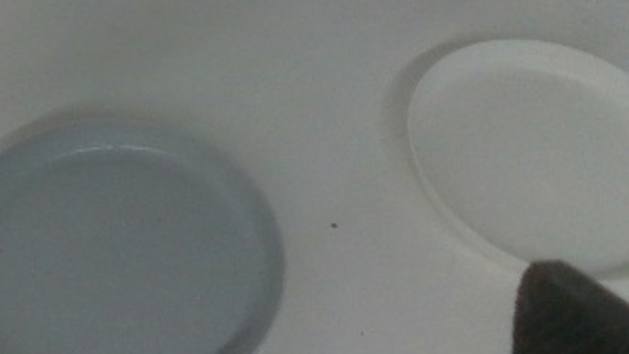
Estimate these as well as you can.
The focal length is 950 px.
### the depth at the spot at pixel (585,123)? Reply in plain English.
25.4 in or so.

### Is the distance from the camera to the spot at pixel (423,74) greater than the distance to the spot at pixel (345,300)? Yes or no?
Yes.

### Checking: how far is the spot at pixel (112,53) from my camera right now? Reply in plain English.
Depth: 24.5 in.

